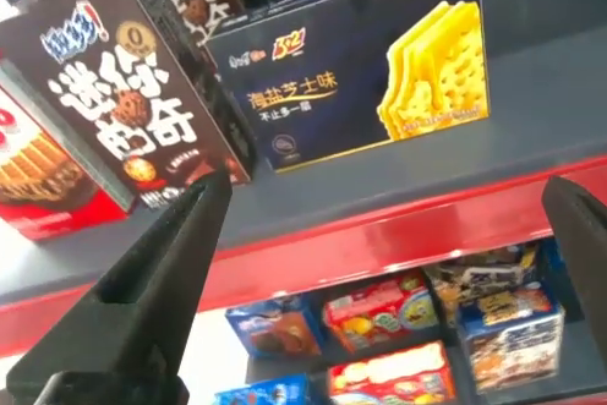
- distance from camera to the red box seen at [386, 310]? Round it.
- Approx. 61 centimetres
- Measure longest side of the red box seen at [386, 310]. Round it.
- Approx. 16 centimetres
